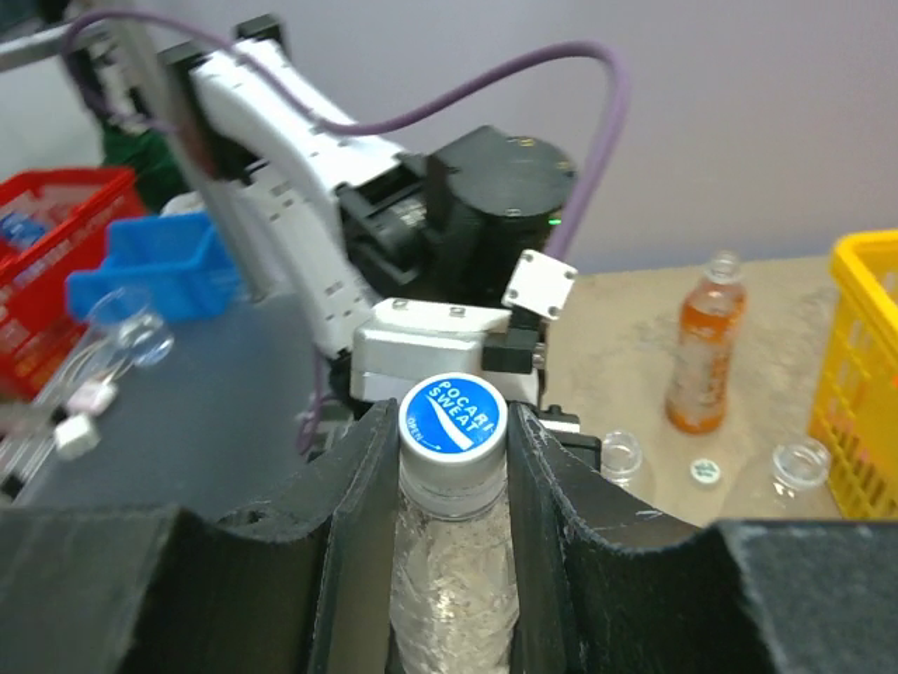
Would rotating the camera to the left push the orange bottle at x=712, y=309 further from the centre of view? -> yes
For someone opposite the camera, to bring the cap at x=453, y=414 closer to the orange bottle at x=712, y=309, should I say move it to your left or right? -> left
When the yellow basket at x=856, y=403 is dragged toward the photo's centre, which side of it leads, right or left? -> left
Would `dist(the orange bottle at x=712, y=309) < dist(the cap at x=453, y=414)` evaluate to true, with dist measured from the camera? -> no
